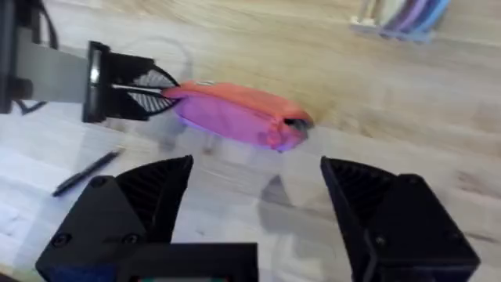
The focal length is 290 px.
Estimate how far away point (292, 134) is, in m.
0.39
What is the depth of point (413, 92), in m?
0.44
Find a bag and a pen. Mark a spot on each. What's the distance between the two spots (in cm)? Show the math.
Bag: at (234, 113), depth ≈ 39.5 cm
Pen: at (86, 172), depth ≈ 50.2 cm
Difference in the image plane ≈ 28.3 cm
Depth difference = 50.2 − 39.5 = 10.7 cm
Distance = √(difference in the image plane² + depth difference²) = √(28.3² + 10.7²) = 30.3 cm
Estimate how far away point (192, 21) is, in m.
0.54
